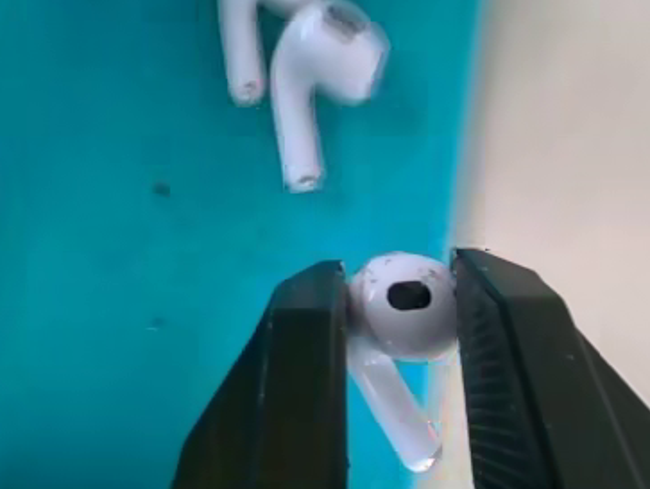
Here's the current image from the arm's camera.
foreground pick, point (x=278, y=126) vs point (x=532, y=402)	point (x=532, y=402)
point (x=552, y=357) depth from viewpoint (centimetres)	7
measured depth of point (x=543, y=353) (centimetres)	7
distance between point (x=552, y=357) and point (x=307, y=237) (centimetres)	9
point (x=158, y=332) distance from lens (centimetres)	15
